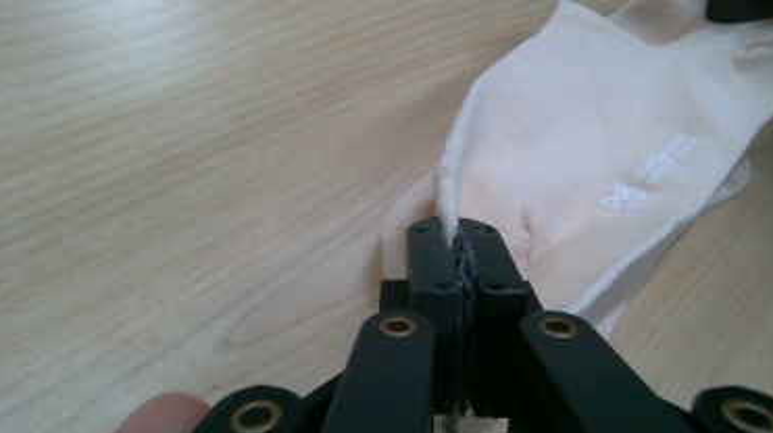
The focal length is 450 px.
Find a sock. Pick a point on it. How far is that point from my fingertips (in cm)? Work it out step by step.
Where the fingertips would meet: pixel (442, 280), depth ≈ 11.4 cm
Sock: pixel (611, 119), depth ≈ 16.5 cm
Forward = object depth − fingertip depth = 16.5 − 11.4 = 5.1 cm
Right of the fingertips ≈ 6.6 cm
Down from the fingertips ≈ -5.5 cm
Straight-line distance = √(forward² + right² + down²) = √(5.1² + 6.6² + (-5.5)²) = 10.0 cm
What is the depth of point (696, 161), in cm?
16.2
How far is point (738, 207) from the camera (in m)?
0.193
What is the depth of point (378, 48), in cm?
17.9
